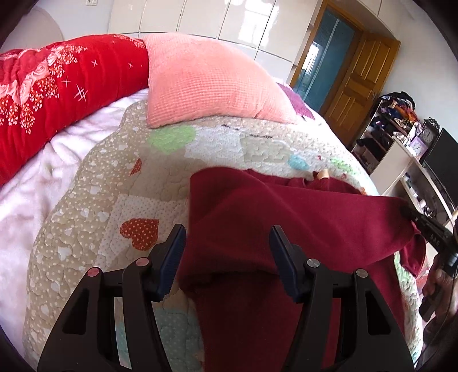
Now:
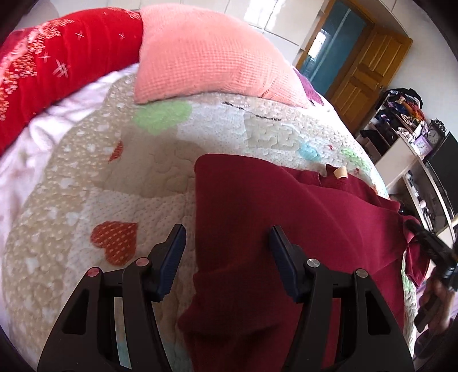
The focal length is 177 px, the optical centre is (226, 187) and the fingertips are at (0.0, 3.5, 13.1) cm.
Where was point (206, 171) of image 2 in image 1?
[200, 183]
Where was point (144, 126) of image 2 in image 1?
[158, 146]
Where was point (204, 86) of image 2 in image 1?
[205, 111]
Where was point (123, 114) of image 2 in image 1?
[139, 136]
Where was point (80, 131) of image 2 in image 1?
[103, 150]
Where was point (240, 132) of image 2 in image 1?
[237, 149]
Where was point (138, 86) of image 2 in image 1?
[150, 113]
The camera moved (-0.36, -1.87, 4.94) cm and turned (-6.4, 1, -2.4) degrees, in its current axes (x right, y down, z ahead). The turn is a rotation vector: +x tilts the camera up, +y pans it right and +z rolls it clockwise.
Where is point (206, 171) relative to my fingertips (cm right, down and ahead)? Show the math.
Same point in image 1: (200, 183)
Lens distortion: small
Without the rotation = (200, 183) rotated by (6.4, -1, 2.4) degrees = (197, 162)
Disparity in x = 197 - 206 = -9 px, too small to triangulate
Depth: about 15.6 cm
Right of the camera = (x - centre x) * depth / focal length = (206 - 226) * 15.6 / 177 = -1.8 cm
Down from the camera = (y - centre y) * depth / focal length = (171 - 187) * 15.6 / 177 = -1.4 cm
From the fingertips = (right, down, depth) - fingertips = (-1.8, -1.4, 15.6) - (0.0, 3.5, 13.1) = (-1.8, -4.9, 2.5) cm
Between the fingers? no
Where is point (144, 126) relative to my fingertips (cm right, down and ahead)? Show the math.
Same point in image 1: (158, 146)
Lens distortion: too large to triangulate
Depth: about 20.7 cm
Right of the camera: about -10.8 cm
Down from the camera: about -8.2 cm
From the fingertips = (right, down, depth) - fingertips = (-10.8, -8.2, 20.7) - (0.0, 3.5, 13.1) = (-10.8, -11.7, 7.6) cm
Between the fingers? no
